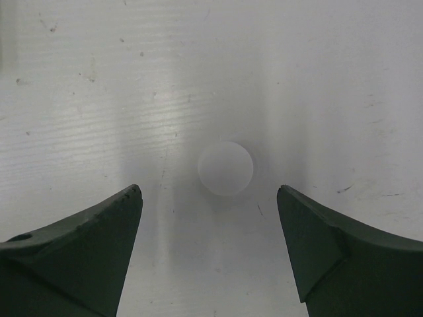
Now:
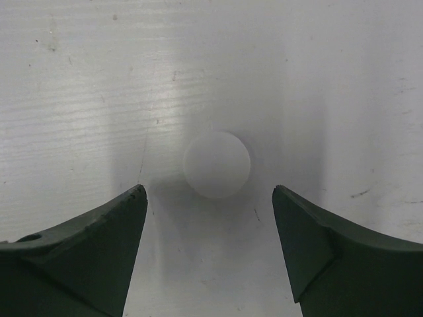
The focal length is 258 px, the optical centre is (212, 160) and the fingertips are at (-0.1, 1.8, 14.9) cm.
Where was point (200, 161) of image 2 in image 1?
[212, 166]
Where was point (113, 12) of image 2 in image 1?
[140, 50]
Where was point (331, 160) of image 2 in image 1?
[318, 162]
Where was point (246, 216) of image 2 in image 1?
[251, 211]
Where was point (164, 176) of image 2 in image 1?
[183, 180]
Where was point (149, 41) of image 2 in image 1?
[169, 72]
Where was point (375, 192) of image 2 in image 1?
[357, 188]
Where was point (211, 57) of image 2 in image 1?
[218, 83]
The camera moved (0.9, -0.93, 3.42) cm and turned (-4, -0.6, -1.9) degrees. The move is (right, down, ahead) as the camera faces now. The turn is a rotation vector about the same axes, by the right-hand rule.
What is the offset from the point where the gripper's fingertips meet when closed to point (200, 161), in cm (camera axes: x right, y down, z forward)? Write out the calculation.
In image 1: (212, 166)
Lens distortion: small
With the camera's turn undone = (212, 166) rotated by (4, 0.6, 1.9) degrees = (215, 148)
Shift in x = 215 - 200 = 15 px
Pixels from centre = 215 - 212 = 3 px
Depth = (focal length * move right - pixels from centre * move ahead) / shift = (258 * 0.9 - 3 * 3.42) / 15 = (232.2 - 10.26) / 15 = 221.94 / 15 = 14.8 cm
Right of the camera = (x - centre x) * depth / focal length = (200 - 212) * 14.8 / 258 = -0.7 cm
Down from the camera = (y - centre y) * depth / focal length = (161 - 160) * 14.8 / 258 = 0.1 cm
Offset = (right, down, depth) - fingertips = (-0.7, 0.1, 14.8) - (-0.1, 1.8, 14.9) = (-0.6, -1.7, -0.1) cm
Between the fingers? maybe
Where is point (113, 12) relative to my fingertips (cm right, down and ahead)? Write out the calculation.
In image 1: (140, 50)
Lens distortion: small
With the camera's turn undone = (140, 50) rotated by (4, 0.6, 1.9) degrees = (145, 26)
Shift in x = 145 - 113 = 32 px
Pixels from centre = 145 - 212 = -67 px
Depth = (focal length * move right - pixels from centre * move ahead) / shift = (258 * 0.9 - (-67) * 3.42) / 32 = (232.2 - (-229.14)) / 32 = 461.34 / 32 = 14.4 cm
Right of the camera ≈ -5.6 cm
Down from the camera ≈ -8.4 cm
Offset = (right, down, depth) - fingertips = (-5.6, -8.4, 14.4) - (-0.1, 1.8, 14.9) = (-5.5, -10.2, -0.5) cm
Between the fingers? no
